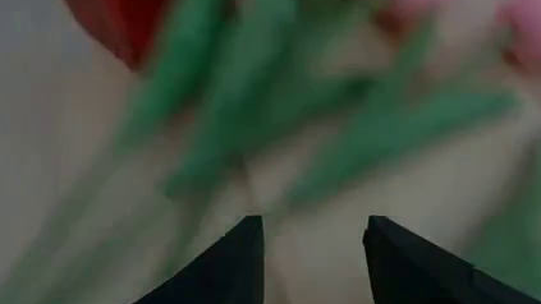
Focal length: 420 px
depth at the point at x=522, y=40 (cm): 15
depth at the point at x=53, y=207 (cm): 15
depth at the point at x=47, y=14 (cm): 19
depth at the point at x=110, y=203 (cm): 15
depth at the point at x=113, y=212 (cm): 15
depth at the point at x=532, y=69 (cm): 16
